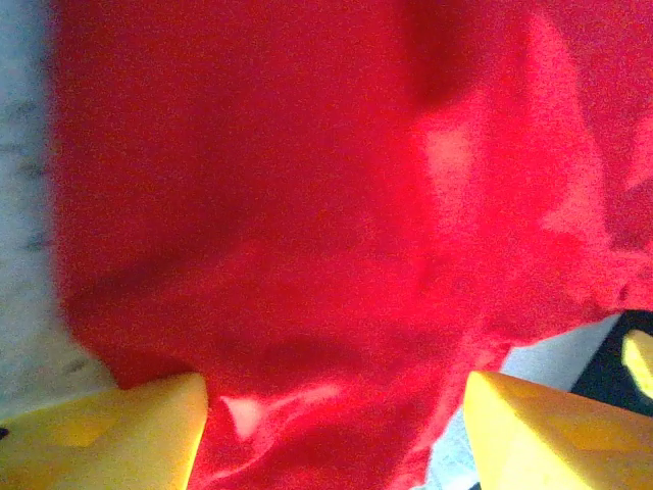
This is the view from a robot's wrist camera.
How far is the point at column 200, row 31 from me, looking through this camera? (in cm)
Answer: 6.2
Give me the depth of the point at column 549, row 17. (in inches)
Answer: 4.0
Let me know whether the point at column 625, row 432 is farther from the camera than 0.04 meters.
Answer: Yes
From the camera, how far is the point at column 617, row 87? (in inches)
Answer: 5.5
